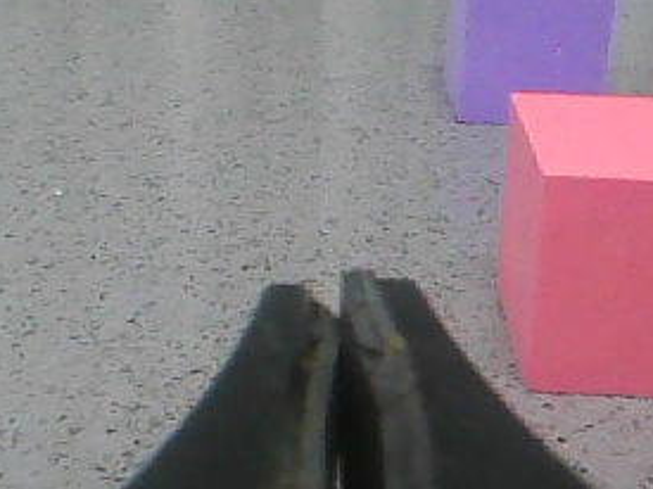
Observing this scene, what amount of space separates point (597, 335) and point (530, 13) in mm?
203

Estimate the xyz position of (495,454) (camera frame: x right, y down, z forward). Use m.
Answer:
(0.012, 0.015, 0.086)

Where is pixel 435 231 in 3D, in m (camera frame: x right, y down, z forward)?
(0.037, -0.004, 0.391)

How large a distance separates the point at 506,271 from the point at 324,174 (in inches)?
4.50

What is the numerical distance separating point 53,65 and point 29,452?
0.975ft

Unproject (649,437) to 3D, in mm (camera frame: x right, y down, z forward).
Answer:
(78, 46, 291)

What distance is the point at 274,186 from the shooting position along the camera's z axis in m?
0.420

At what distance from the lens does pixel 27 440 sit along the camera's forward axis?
284 mm

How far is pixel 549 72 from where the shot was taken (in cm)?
47.7

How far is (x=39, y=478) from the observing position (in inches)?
10.68

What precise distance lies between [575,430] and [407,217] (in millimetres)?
125

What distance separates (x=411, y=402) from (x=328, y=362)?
0.064 feet

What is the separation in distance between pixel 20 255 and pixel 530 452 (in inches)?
11.87

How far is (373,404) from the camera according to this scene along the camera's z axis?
0.325 feet

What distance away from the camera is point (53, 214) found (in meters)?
0.394

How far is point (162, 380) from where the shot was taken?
1.005 feet

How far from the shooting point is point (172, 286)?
35.1cm

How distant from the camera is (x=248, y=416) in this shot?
3.71 inches
